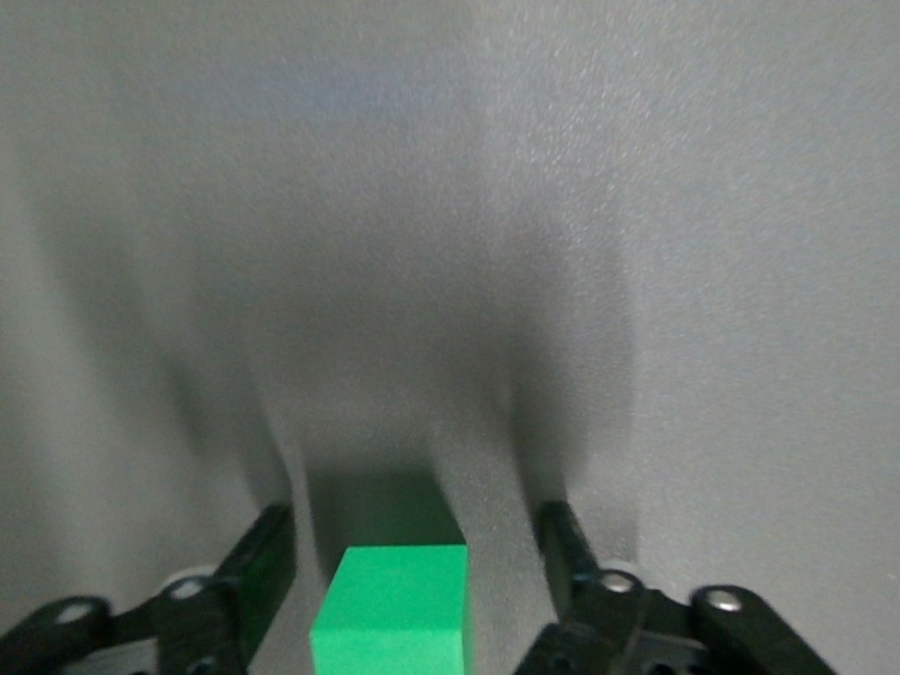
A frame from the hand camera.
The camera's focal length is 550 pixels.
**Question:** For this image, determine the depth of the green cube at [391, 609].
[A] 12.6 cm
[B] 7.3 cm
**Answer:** A

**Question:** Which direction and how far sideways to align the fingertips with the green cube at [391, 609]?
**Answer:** 0.4 cm to the left

